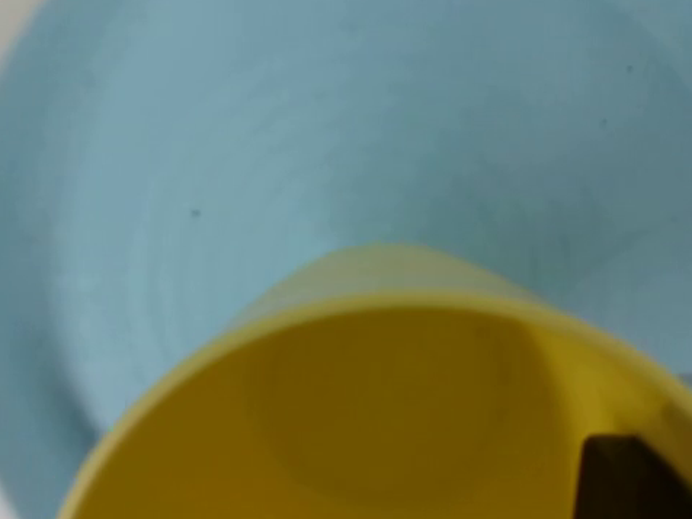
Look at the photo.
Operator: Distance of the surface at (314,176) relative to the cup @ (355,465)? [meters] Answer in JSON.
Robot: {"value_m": 0.069}
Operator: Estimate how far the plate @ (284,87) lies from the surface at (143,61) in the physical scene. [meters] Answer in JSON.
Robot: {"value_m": 0.033}
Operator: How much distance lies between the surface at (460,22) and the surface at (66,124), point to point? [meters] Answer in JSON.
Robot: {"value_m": 0.094}
